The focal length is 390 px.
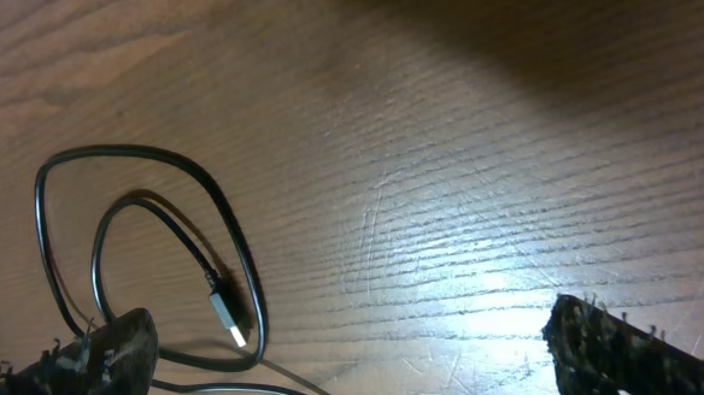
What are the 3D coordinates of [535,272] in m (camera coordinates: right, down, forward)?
(0.075, 0.031, 0.160)

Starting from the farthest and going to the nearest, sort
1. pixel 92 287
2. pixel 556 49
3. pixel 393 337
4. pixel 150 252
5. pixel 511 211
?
pixel 92 287
pixel 150 252
pixel 393 337
pixel 511 211
pixel 556 49

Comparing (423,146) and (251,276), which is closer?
(423,146)

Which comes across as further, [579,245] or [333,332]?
[333,332]

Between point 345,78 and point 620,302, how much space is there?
140mm

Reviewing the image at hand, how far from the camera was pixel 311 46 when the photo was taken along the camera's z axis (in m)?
0.159

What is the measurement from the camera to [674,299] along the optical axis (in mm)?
148

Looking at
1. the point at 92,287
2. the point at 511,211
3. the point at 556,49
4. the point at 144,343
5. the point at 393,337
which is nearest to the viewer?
the point at 144,343

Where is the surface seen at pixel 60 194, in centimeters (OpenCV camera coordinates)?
(-17.9, -0.2, 23.3)

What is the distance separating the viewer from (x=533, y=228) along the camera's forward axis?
155mm

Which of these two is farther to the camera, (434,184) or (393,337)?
(393,337)

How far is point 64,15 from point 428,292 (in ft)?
0.734

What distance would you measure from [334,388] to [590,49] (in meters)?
0.196

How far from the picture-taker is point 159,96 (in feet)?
0.619

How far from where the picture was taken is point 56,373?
6.6cm

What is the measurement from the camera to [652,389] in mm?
63

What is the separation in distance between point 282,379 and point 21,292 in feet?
0.708

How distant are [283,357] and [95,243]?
5.34 inches

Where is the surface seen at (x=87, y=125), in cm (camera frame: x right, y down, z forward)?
(-14.5, -3.9, 20.9)

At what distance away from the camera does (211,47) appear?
0.172 metres

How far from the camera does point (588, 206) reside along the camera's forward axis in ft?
0.481

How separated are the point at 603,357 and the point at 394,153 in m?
0.105

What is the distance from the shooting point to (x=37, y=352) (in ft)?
0.984
